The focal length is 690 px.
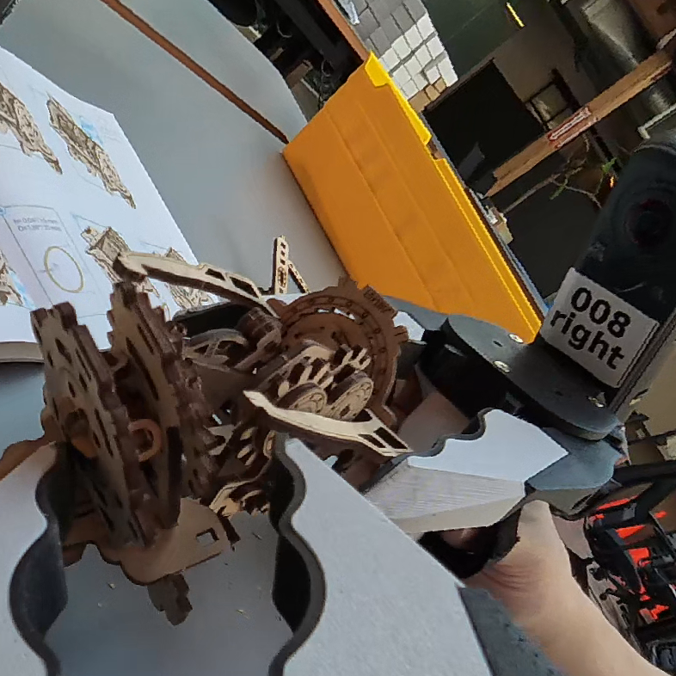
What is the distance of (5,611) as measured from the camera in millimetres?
76

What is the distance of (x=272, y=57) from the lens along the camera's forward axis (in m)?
3.317

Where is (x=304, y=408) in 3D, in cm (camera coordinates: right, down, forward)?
(-0.9, 1.7, 16.2)

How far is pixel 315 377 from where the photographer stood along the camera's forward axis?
0.168m

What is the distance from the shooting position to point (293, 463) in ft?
0.395

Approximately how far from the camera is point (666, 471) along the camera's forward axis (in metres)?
3.218

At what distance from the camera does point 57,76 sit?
0.347 meters

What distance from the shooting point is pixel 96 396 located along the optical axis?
0.380 feet

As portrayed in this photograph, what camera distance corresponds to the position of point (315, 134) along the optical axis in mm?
681

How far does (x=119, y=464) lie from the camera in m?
0.115
